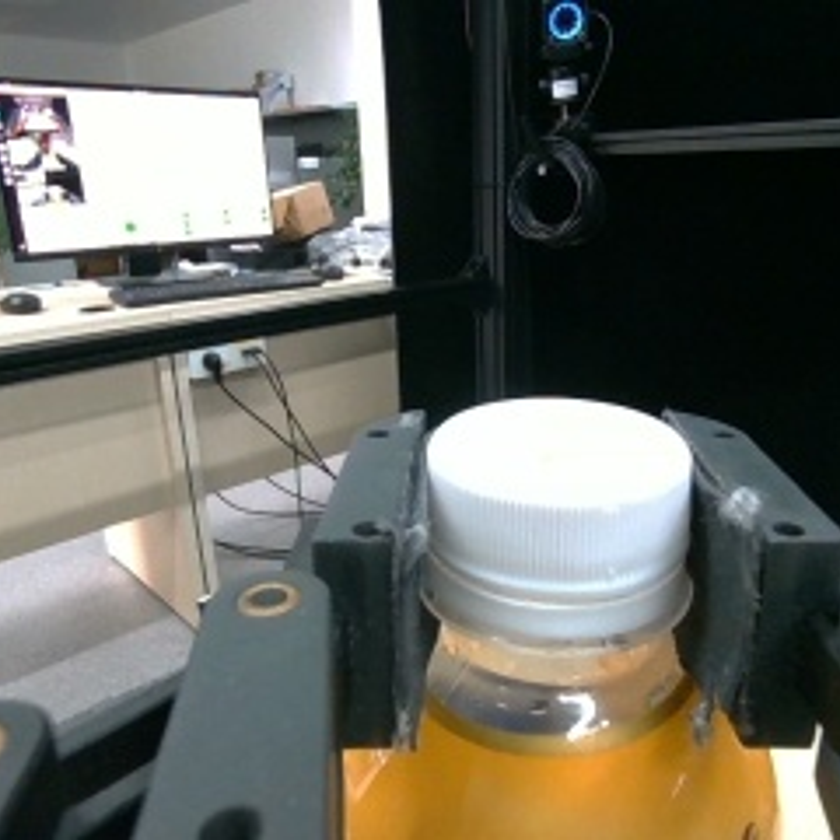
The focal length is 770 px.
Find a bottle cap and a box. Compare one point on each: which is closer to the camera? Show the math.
Bottle cap: pixel (558, 474), depth ≈ 8.5 cm
Box: pixel (299, 201), depth ≈ 195.9 cm
Depths: 8.5 < 195.9
Answer: bottle cap
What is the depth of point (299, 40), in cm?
448.9
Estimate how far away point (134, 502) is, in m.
1.508
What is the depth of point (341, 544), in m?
0.078
